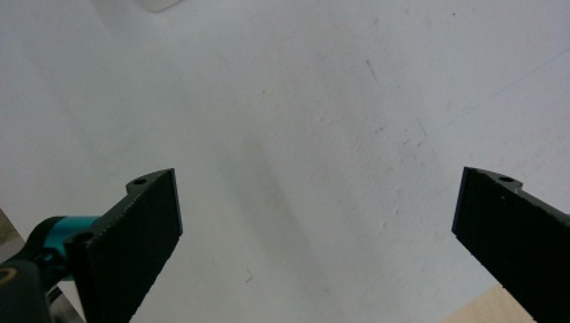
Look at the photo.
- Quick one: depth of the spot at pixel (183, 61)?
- The depth is 17.7 cm.
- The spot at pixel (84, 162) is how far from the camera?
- The camera is 17.4 cm from the spot at pixel (84, 162).
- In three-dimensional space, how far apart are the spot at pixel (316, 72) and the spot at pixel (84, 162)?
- That's roughly 15.2 cm.
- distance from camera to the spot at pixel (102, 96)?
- Maybe 17.3 cm.
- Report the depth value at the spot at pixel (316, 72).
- About 18.6 cm from the camera.
